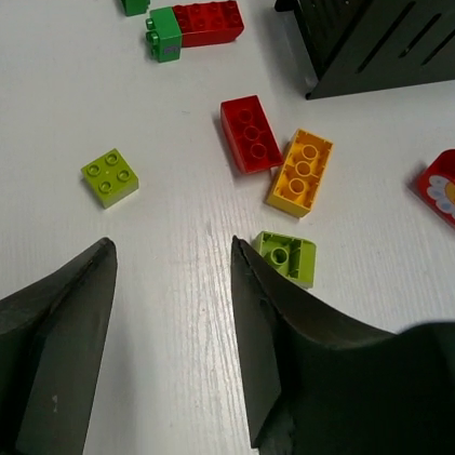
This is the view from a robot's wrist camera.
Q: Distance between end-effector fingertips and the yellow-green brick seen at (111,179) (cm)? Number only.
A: 17.7
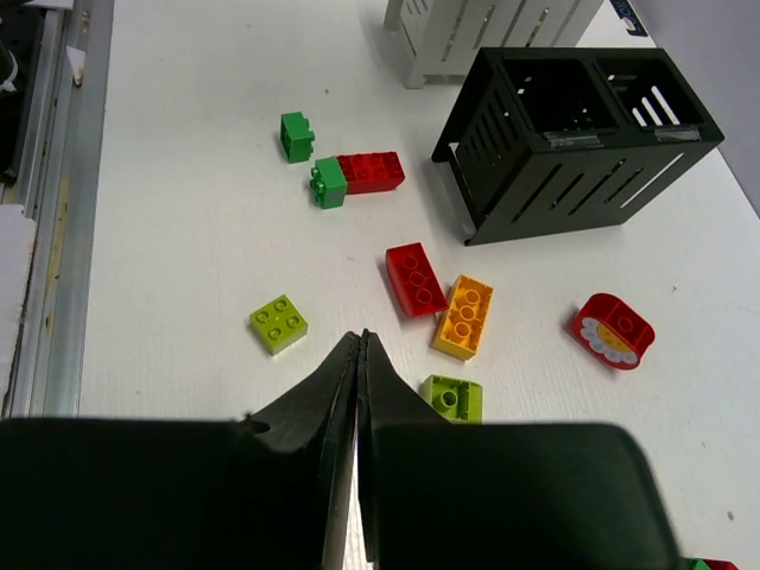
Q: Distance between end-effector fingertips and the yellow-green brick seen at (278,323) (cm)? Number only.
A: 20.8
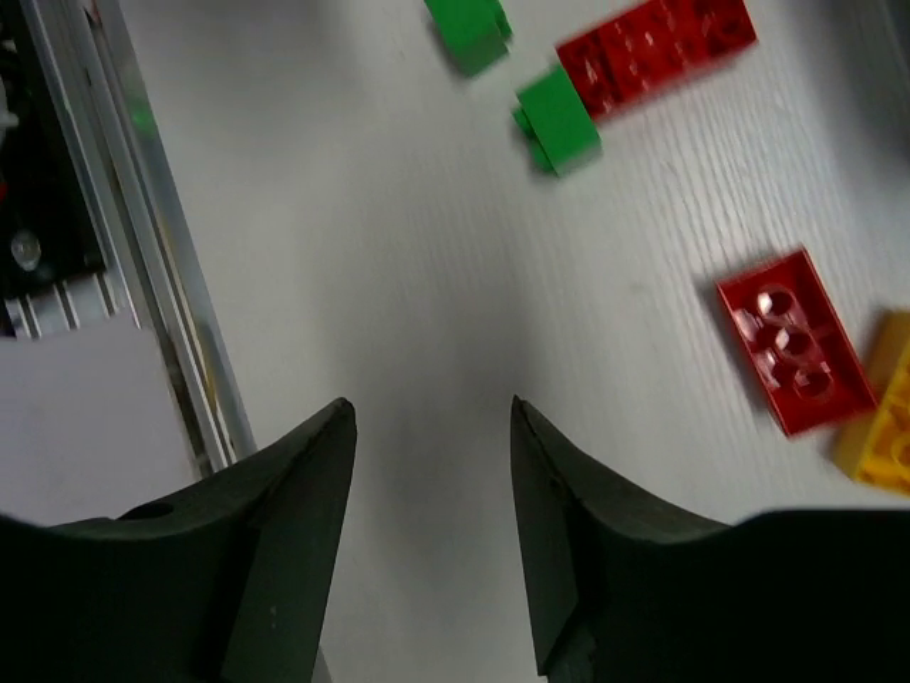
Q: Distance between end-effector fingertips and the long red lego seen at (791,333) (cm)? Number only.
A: 13.9
